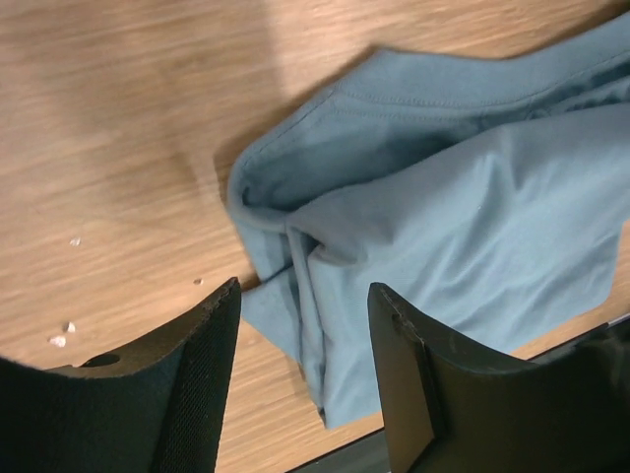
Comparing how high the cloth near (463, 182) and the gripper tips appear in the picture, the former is higher.
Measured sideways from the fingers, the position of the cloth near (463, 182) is 7.2 centimetres right.
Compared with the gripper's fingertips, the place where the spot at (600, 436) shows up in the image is lower.
